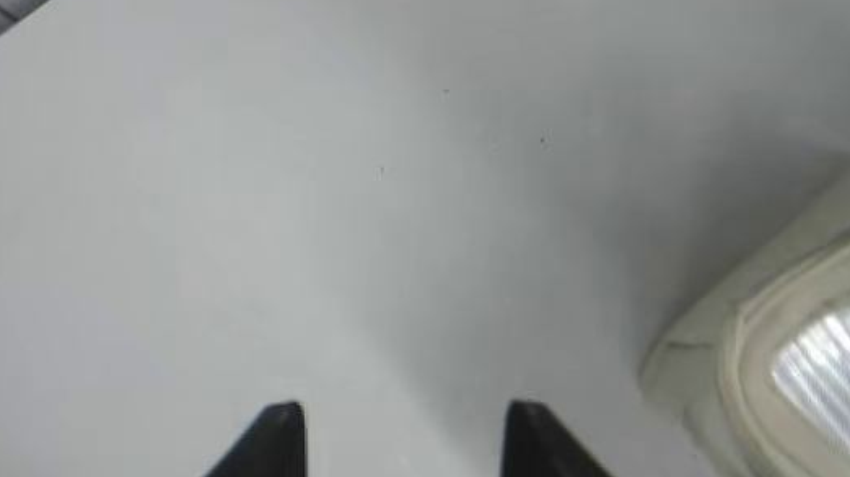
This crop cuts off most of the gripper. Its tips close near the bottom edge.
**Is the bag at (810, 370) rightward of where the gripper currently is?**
yes

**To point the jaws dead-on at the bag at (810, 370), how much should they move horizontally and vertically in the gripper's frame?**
13.4 centimetres to the right / 5.8 centimetres down

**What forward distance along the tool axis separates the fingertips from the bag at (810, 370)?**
approx. 12.8 centimetres

